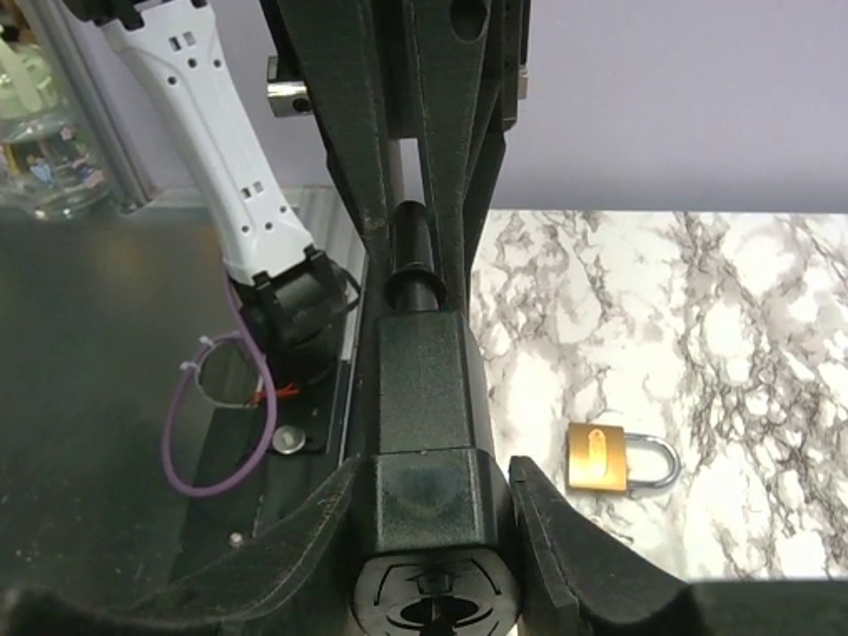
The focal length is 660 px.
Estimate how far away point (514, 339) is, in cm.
68.2
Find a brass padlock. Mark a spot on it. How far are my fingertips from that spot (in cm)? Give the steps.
Where the fingertips would meet: pixel (441, 474), depth ≈ 14.9 cm
Brass padlock: pixel (595, 446), depth ≈ 58.6 cm
Ahead = object depth − fingertip depth = 58.6 − 14.9 = 43.7 cm
Right of the fingertips ≈ 11.9 cm
Down from the fingertips ≈ 3.3 cm
Distance = √(ahead² + right² + down²) = √(43.7² + 11.9² + 3.3²) = 45.4 cm
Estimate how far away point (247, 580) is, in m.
0.083
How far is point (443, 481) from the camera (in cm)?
9.8
